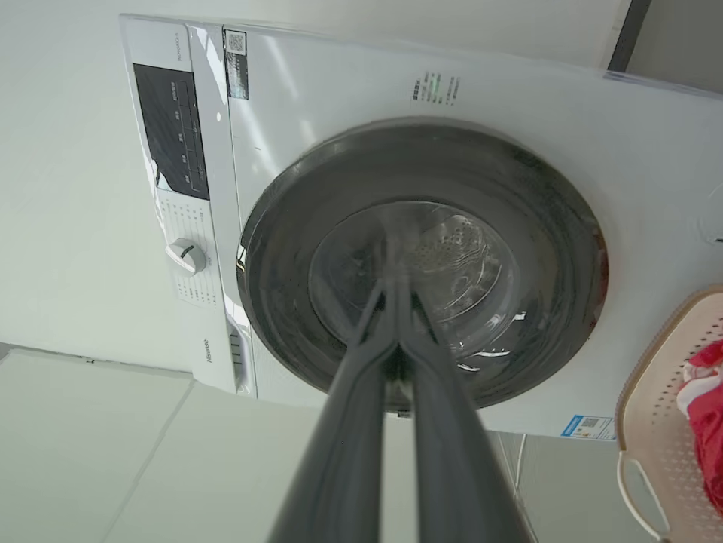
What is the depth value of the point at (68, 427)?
roughly 132.8 centimeters
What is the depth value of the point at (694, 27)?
roughly 63.1 centimeters
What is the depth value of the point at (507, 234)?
roughly 43.8 centimeters
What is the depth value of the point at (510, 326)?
roughly 52.7 centimeters
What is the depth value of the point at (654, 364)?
roughly 48.2 centimeters
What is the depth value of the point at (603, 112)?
roughly 38.0 centimeters
